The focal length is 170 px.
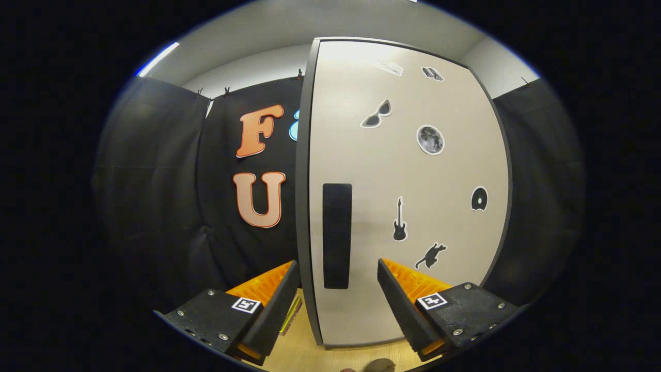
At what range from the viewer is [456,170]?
18.4cm

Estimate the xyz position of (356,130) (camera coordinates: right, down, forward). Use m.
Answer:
(0.025, -0.085, 0.190)

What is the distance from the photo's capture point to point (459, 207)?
18.5 cm

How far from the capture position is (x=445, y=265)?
189 mm

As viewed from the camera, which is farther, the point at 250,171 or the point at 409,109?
the point at 250,171

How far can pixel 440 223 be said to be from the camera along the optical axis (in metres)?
0.187

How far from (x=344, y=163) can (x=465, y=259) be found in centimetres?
24.9

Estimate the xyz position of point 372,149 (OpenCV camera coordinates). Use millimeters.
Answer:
(43, -58, 189)

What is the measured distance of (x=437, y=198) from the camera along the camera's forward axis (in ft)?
0.613

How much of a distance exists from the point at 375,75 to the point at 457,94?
0.146 metres

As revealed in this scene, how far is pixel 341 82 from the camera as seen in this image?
0.189 metres

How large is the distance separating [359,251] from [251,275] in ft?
2.990

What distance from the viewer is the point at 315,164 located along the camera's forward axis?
0.194 metres

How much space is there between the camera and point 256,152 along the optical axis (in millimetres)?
745

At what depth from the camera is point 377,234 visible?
0.193 m

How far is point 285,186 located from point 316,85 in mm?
589

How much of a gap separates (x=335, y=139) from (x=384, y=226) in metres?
0.132

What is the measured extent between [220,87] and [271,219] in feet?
3.815

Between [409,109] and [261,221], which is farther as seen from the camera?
[261,221]

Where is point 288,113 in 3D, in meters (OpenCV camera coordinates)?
(-0.232, -0.450, 0.735)
